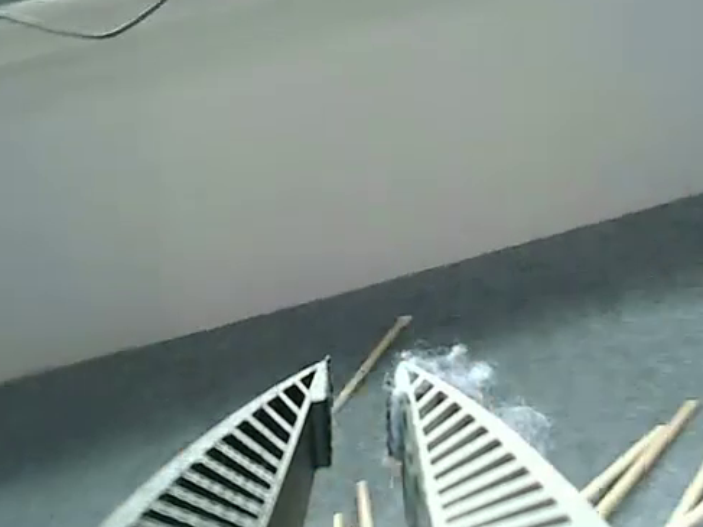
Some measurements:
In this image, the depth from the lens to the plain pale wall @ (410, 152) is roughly 47.5 cm.
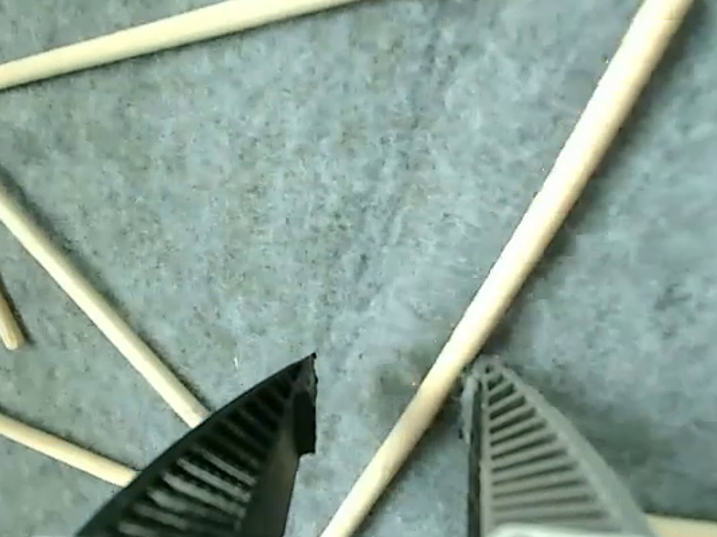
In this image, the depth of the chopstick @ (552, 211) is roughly 12.4 cm.
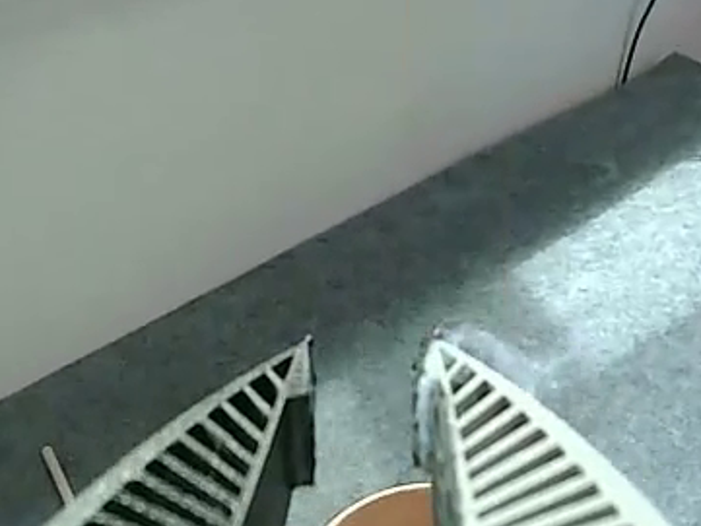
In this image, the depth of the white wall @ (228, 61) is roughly 48.2 cm.
